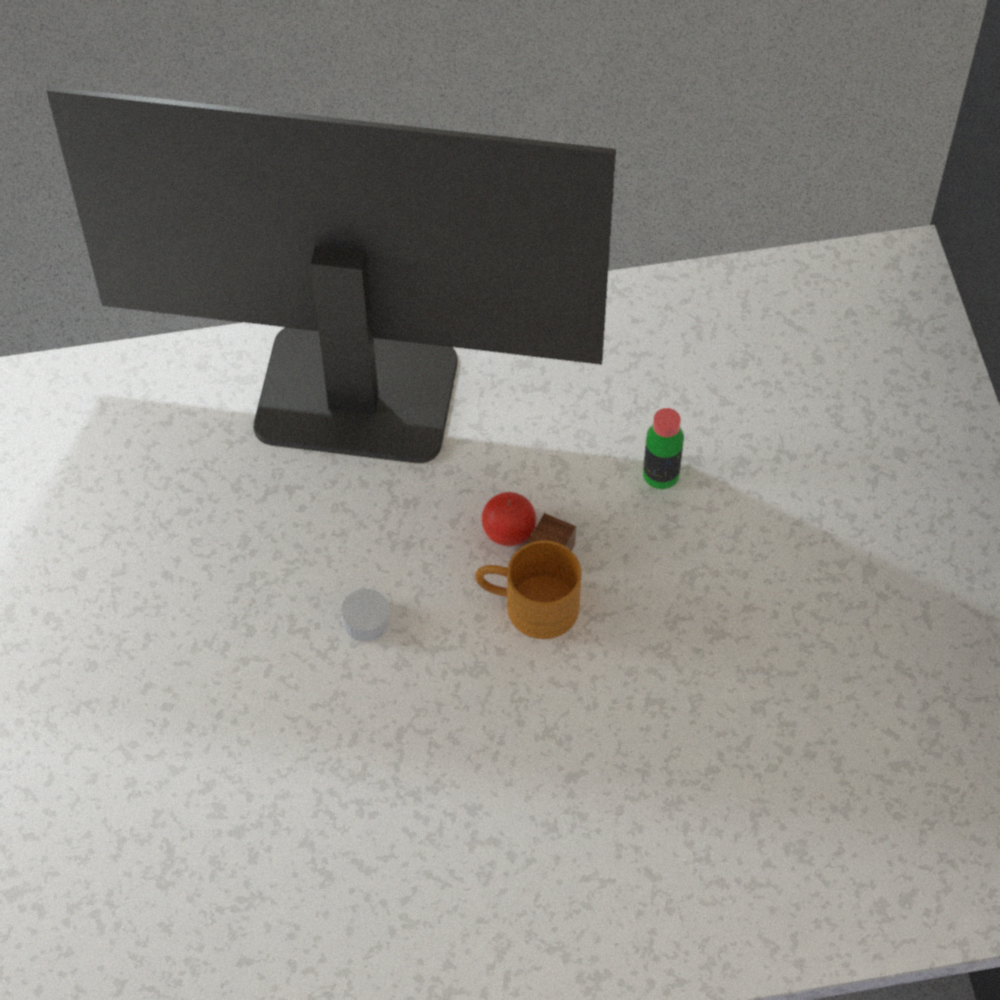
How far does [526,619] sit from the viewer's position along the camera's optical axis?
7.715 ft

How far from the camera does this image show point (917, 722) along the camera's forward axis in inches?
91.52

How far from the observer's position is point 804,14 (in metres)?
4.012

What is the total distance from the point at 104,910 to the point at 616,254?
1.819m

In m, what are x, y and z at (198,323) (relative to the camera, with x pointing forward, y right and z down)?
(3.642, -0.503, -0.294)

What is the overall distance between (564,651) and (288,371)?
485mm

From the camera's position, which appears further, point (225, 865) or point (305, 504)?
point (305, 504)

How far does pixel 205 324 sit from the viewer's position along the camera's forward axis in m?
3.641

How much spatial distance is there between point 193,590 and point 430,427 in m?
0.333

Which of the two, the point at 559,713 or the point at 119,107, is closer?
the point at 119,107

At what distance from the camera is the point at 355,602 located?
7.796 ft

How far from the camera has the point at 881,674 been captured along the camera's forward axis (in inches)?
92.73

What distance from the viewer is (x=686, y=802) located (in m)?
2.277

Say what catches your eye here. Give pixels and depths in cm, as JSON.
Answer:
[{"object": "monitor", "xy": [344, 251], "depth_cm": 230.9}, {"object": "bottle", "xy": [663, 450], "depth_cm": 241.5}]

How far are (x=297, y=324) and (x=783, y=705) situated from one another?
26.85 inches

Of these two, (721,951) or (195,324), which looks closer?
(721,951)

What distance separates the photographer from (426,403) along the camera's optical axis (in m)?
2.533

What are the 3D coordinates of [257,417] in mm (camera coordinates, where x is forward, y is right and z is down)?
(2523, -280, -95)
